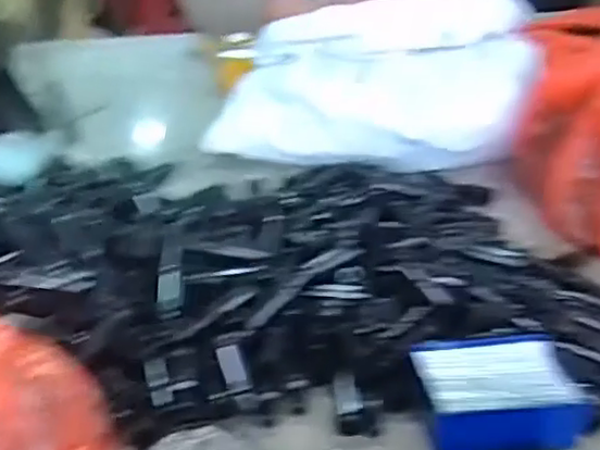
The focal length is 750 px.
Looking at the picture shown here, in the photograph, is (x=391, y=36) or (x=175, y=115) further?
(x=175, y=115)

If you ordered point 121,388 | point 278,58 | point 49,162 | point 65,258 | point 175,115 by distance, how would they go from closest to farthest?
point 121,388, point 65,258, point 49,162, point 278,58, point 175,115

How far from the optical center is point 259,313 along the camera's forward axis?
591 mm

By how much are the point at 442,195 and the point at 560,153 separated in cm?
13.2

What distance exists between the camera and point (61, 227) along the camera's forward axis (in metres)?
0.666

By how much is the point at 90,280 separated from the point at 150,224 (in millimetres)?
101

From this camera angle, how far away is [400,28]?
2.861ft

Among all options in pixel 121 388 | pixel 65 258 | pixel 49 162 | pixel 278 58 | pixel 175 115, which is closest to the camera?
pixel 121 388

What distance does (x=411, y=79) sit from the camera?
0.874 m

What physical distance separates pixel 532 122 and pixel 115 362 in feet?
1.815

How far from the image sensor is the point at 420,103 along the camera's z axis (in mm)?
876

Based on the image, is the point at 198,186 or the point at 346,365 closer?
the point at 346,365

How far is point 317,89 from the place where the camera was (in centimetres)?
89.7

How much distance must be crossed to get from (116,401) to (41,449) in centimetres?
7.2

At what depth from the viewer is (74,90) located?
47.20 inches

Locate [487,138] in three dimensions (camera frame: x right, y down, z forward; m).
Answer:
(0.216, -0.100, 0.871)

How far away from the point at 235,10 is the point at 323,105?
52.7 centimetres

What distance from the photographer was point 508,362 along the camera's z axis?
0.567 m

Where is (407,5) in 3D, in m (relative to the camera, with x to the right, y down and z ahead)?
(0.124, -0.255, 0.877)

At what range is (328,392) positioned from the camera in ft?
1.902

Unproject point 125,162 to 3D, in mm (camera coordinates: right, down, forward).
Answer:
(-208, -75, 885)

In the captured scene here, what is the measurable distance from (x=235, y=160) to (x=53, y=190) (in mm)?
233

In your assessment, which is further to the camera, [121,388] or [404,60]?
[404,60]
